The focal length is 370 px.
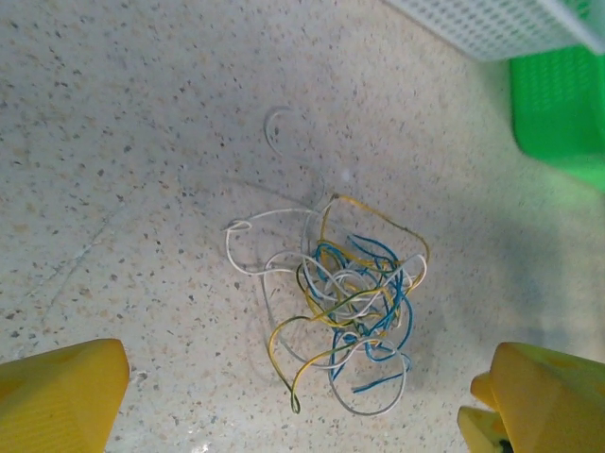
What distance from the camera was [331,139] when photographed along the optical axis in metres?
0.272

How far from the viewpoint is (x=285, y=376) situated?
0.753 ft

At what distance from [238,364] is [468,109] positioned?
1.093ft

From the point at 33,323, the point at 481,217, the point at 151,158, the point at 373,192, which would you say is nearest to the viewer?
the point at 33,323

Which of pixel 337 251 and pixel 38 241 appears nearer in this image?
pixel 38 241

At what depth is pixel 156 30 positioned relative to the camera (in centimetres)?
21.0

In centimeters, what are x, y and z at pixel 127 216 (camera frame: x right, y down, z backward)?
(-9.1, -0.5, -19.0)

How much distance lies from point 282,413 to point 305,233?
0.114 metres

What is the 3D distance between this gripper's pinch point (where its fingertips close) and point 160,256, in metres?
0.131

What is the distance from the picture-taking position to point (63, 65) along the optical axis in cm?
18.2

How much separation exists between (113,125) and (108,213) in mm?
47

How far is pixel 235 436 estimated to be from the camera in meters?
0.207

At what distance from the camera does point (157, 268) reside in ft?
0.641

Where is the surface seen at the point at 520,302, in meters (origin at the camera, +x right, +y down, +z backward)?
(0.233, 0.082, -0.390)

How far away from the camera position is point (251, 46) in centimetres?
24.4

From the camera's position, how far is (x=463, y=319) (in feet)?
1.092

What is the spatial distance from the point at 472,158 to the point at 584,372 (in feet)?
1.099

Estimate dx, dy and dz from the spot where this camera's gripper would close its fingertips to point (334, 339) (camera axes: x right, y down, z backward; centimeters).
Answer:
(2.0, 4.3, -15.7)

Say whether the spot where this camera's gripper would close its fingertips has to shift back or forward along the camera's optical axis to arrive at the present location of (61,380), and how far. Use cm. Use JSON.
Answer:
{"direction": "back", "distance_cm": 2.2}

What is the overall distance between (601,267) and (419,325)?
0.400 m

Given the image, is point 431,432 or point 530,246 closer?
point 431,432

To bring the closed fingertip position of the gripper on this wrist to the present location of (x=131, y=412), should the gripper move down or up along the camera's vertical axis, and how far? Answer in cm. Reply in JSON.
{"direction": "down", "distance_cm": 5.9}

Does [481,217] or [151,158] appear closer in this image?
[151,158]

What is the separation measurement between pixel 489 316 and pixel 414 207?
0.465 ft

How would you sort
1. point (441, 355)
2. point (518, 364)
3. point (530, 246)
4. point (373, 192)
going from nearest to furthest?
point (518, 364), point (373, 192), point (441, 355), point (530, 246)

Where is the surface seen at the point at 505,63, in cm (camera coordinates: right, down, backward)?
(24.0, -19.3, -43.1)

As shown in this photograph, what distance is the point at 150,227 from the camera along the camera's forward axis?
19.6 centimetres
